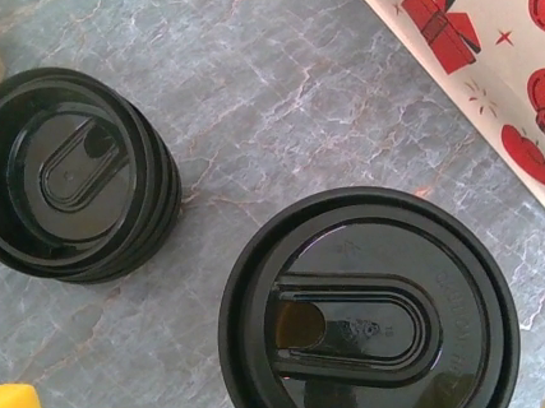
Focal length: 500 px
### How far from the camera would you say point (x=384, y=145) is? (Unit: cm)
28.0cm

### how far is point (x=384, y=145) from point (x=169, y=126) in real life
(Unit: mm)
122mm

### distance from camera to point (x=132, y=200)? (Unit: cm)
20.9cm

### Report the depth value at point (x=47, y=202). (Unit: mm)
235mm

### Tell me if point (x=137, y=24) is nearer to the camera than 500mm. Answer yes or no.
Yes

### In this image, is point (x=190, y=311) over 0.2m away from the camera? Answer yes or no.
Yes

